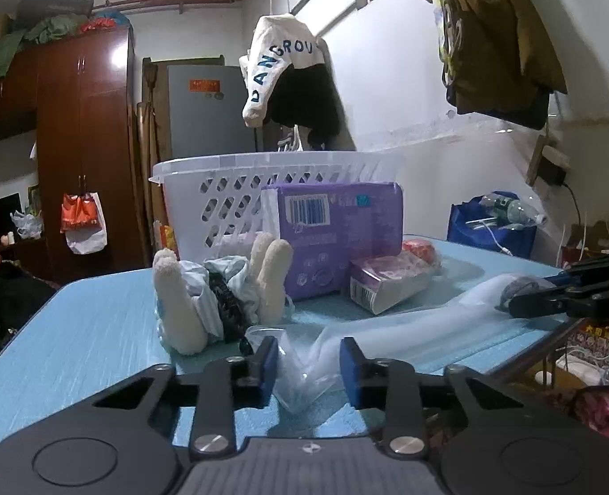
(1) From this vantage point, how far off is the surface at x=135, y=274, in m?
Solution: 0.40 m or so.
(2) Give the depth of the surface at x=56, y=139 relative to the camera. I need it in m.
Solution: 1.85 m from the camera.
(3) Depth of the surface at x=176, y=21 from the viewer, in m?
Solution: I'd estimate 2.47 m.
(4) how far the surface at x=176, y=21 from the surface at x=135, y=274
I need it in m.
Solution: Best guess: 3.21 m.
